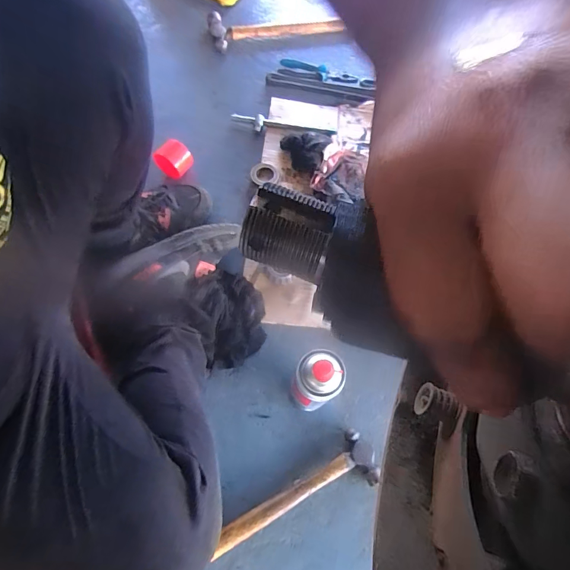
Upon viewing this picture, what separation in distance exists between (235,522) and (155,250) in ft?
1.51

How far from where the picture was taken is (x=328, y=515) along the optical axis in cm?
58.6

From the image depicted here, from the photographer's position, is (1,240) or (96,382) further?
(96,382)

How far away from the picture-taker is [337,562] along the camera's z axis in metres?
0.56

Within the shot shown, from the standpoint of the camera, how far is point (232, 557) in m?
0.56

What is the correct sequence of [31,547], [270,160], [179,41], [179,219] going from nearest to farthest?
1. [31,547]
2. [179,219]
3. [270,160]
4. [179,41]

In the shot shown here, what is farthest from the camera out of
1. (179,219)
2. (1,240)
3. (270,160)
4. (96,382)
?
(270,160)

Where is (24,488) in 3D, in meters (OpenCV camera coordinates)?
(-0.268, 0.210, 0.392)

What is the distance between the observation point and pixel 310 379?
482mm

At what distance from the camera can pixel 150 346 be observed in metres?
0.57

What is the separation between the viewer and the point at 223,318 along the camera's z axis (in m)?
0.69

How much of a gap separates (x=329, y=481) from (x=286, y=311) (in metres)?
0.30

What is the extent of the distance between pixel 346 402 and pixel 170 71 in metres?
0.92

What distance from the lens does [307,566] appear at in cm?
56.1

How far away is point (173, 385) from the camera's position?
504 mm

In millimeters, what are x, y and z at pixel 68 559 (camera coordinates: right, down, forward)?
(-207, 263, 362)

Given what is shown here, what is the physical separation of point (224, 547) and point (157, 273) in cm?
43.7

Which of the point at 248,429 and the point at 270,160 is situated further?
the point at 270,160

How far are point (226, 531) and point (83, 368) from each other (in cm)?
31.7

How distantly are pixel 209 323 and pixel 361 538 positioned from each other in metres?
0.42

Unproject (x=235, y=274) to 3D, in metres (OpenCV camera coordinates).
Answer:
(-0.096, -0.019, 0.745)

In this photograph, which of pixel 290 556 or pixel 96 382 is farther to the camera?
pixel 290 556

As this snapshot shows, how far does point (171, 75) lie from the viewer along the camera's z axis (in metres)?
0.98
